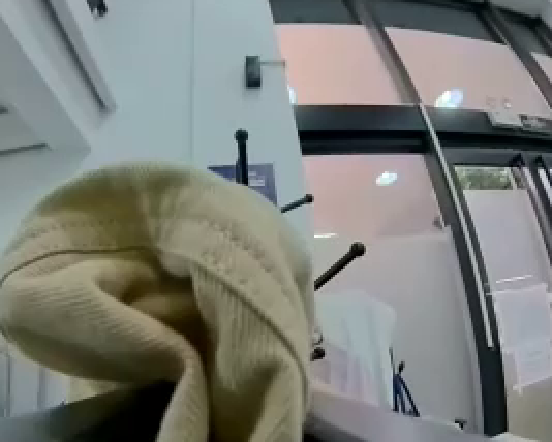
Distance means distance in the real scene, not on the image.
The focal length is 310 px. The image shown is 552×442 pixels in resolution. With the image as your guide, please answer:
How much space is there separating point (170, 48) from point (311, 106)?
0.931m

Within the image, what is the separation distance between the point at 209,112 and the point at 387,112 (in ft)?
3.723

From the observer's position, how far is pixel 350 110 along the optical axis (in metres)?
1.900

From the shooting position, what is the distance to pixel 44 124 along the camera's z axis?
1.138 metres

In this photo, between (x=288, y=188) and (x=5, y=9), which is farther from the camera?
(x=288, y=188)

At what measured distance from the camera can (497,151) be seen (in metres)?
2.018

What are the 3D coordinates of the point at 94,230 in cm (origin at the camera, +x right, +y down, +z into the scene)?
(-5.5, 0.3, 8.5)

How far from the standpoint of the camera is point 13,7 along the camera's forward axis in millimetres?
695

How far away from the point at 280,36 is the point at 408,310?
7.075 ft

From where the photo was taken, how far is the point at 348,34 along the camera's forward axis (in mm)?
2422

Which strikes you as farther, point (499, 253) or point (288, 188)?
point (499, 253)

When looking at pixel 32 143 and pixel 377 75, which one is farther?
pixel 377 75

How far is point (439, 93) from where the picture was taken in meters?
2.189

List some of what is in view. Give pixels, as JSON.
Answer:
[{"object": "beige knit sweater", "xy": [176, 292]}]

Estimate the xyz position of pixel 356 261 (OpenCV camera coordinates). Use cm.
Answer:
(42.5, 21.0, 164.7)

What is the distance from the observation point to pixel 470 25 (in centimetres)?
275.0

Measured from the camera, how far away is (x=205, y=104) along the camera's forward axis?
152.9cm

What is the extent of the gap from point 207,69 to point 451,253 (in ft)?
5.672
